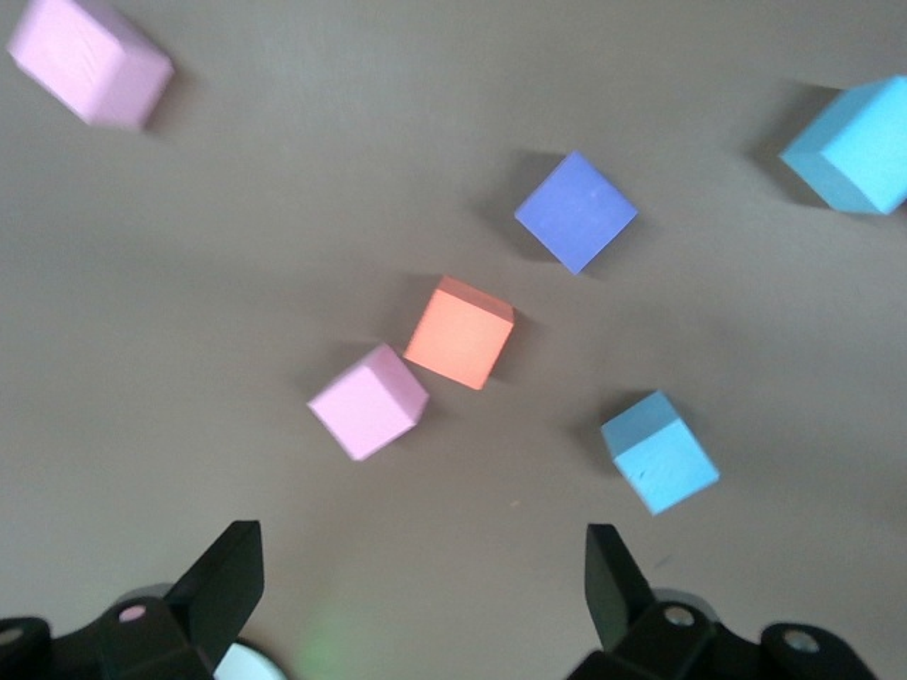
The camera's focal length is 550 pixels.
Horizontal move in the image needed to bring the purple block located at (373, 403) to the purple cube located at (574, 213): right.
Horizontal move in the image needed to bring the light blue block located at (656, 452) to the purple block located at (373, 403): left.
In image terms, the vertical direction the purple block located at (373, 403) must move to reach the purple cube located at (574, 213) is up.
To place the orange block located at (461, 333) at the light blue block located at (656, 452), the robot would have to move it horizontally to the right in the image.
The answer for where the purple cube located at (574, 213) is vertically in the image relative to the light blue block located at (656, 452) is up.
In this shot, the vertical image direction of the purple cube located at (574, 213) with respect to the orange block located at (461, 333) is up.
